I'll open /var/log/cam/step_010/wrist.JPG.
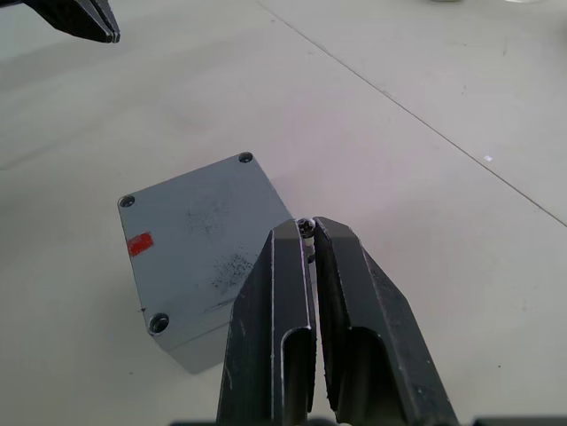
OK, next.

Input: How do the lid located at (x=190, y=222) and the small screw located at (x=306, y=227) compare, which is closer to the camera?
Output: the small screw
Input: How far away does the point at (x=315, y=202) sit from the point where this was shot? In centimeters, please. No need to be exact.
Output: 23 cm
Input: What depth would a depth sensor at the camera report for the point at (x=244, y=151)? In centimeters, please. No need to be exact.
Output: 27 cm
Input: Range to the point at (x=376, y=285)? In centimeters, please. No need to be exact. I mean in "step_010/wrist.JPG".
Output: 7 cm
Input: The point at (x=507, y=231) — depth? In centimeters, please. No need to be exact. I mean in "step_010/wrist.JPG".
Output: 21 cm
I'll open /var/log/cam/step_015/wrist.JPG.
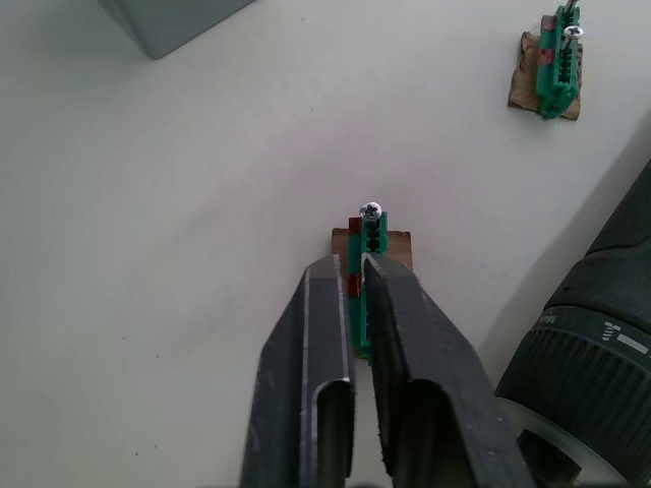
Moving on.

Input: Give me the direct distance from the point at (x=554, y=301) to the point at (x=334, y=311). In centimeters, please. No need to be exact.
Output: 9 cm
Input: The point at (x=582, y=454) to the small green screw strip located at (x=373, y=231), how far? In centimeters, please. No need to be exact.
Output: 8 cm
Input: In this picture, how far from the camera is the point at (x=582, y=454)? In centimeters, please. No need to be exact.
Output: 9 cm
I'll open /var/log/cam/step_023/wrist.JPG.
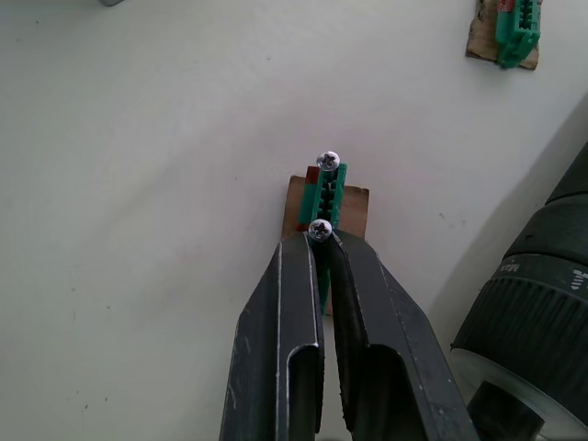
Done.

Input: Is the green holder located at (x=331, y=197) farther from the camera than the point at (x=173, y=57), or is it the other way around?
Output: the point at (x=173, y=57)
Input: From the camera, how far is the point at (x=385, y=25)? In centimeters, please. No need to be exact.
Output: 16 cm
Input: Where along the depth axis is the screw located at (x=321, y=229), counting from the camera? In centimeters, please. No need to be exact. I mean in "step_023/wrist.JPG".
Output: 10 cm
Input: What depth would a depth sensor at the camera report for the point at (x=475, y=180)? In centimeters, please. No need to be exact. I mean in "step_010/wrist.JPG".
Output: 23 cm
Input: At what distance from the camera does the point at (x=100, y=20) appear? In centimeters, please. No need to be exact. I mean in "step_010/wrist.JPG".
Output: 16 cm
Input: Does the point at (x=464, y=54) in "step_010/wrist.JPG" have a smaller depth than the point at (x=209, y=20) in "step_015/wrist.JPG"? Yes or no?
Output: no
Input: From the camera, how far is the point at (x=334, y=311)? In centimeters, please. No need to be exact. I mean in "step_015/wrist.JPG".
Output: 7 cm
